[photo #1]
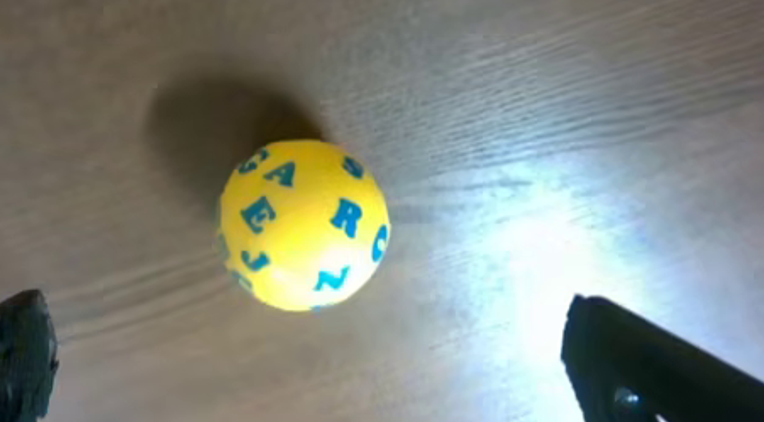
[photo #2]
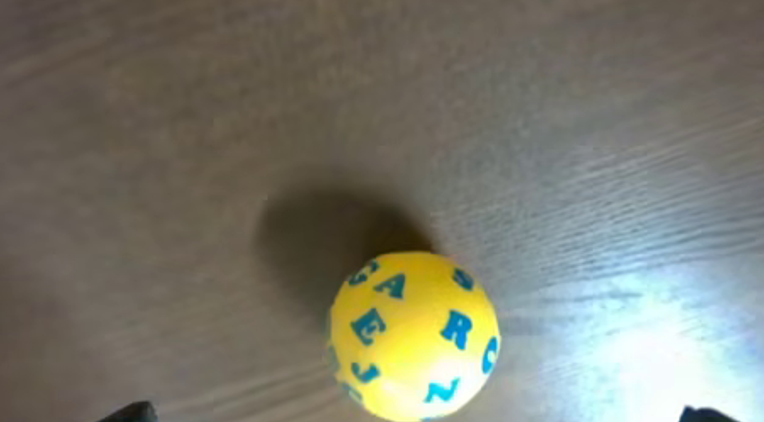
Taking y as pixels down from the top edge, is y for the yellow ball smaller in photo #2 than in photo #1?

no

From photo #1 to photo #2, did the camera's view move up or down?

up

